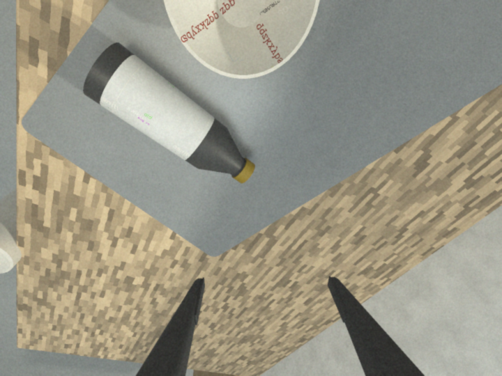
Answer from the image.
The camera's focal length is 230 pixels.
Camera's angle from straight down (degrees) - 35°
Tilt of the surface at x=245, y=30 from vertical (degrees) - 41°
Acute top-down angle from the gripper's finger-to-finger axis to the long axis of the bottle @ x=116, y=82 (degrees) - 41°
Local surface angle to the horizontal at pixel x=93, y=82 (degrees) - 6°
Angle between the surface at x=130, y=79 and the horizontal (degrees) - 37°
